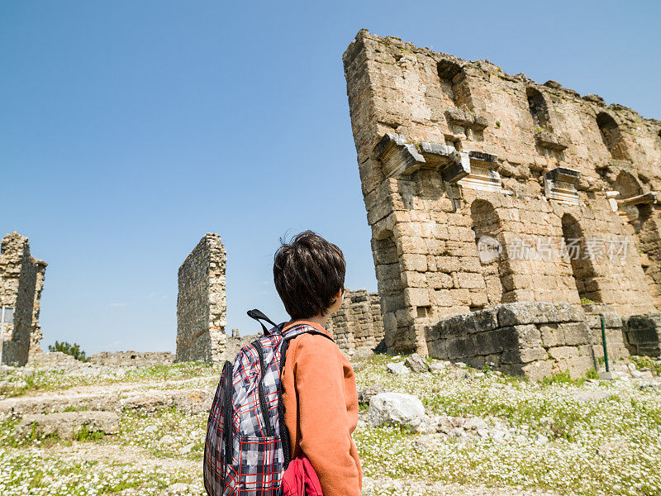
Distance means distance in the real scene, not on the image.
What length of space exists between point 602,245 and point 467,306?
5.92 meters

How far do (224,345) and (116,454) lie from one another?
26.1ft

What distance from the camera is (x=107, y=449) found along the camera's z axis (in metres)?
4.31

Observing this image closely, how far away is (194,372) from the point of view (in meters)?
10.2

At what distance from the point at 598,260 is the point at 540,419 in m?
8.83

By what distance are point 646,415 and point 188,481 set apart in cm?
523

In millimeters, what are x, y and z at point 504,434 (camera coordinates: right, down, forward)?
(1861, 1994, 4426)

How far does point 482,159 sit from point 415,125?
1.99 m

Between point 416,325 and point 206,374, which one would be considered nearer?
point 416,325

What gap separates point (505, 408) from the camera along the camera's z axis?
5047mm

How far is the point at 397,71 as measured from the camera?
1049 cm

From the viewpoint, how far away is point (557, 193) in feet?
38.7

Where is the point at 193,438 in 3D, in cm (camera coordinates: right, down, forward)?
(-153, 213, 463)

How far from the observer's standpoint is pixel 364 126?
10.0 m

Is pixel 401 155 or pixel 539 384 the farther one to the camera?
pixel 401 155

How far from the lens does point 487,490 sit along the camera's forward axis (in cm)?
326

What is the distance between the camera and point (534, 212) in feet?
36.4

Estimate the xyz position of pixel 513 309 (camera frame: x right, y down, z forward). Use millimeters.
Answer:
(2852, 959, 6445)

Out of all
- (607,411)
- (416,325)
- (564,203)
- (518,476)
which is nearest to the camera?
(518,476)

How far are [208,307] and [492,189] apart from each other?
853cm

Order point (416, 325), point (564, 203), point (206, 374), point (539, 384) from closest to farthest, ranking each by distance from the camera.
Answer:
point (539, 384), point (416, 325), point (206, 374), point (564, 203)

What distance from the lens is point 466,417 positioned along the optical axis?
4.98 m

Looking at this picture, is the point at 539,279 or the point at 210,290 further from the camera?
the point at 210,290
